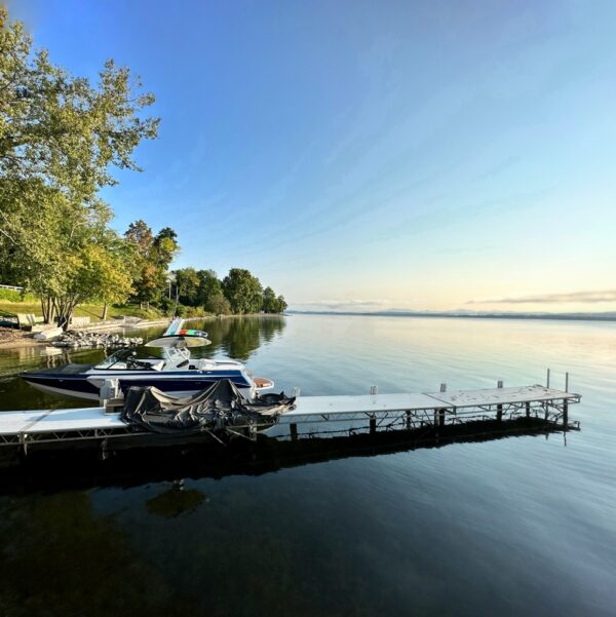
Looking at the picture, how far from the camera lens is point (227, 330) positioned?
59.8m

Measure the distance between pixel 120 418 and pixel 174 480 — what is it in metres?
2.56

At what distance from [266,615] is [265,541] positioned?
1583 mm

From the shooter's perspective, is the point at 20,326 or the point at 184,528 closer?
the point at 184,528

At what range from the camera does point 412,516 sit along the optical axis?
24.6 ft

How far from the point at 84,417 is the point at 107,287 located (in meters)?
34.3

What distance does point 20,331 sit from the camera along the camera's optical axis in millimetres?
32375

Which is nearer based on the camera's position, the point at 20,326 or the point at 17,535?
the point at 17,535

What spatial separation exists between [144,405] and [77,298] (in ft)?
126

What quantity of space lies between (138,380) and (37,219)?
14.0m

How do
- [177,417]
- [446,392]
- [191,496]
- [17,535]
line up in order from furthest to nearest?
[446,392] → [177,417] → [191,496] → [17,535]

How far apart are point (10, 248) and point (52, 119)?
1338 centimetres

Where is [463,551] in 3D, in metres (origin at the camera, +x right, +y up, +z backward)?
(3.08, -4.82, -6.40)

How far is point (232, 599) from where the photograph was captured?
16.4ft

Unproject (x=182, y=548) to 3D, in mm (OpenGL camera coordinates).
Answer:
(-2333, -4456, -5992)

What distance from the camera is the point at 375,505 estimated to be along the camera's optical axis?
25.9ft

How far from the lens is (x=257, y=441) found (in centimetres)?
1150

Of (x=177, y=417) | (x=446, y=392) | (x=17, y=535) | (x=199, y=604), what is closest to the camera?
(x=199, y=604)

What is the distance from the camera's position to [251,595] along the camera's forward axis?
508cm

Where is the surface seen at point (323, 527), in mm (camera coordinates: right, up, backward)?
(341, -4683, -6918)

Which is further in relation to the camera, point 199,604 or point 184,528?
point 184,528

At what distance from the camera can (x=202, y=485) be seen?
8.41 m

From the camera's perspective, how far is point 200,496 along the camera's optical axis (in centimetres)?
786
